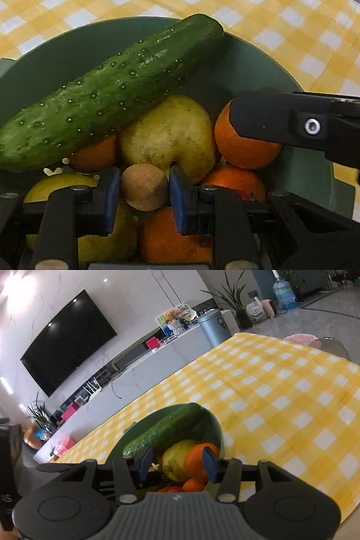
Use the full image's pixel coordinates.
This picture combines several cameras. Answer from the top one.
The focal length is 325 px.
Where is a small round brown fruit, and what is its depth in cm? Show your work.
Pixel: (143, 187)
Endpoints: (144, 163), (144, 212)
Span in the image = 212 − 163 = 49 px
Actual span ≈ 2.2 cm
Depth = focal length × actual span / span in the image = 325 × 2.2 / 49 = 14.6 cm
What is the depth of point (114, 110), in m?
0.176
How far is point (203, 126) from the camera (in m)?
0.192
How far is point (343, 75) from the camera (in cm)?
30.0
